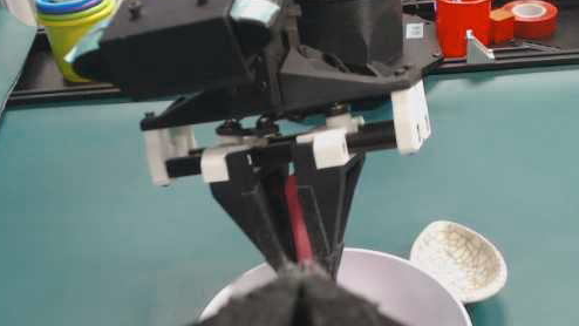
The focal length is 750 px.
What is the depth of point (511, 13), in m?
0.776
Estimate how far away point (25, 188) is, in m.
0.639
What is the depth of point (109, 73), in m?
0.277
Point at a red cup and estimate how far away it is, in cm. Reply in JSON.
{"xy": [462, 17], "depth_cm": 72.6}
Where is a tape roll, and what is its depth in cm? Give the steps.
Position in the image: (530, 12)
Endpoints: (515, 19), (557, 19)
Size in pixels = 557 - 515 = 42 px
Actual size ~ 4.3 cm
Depth = focal length * actual size / size in pixels = 750 * 4.3 / 42 = 76.8 cm
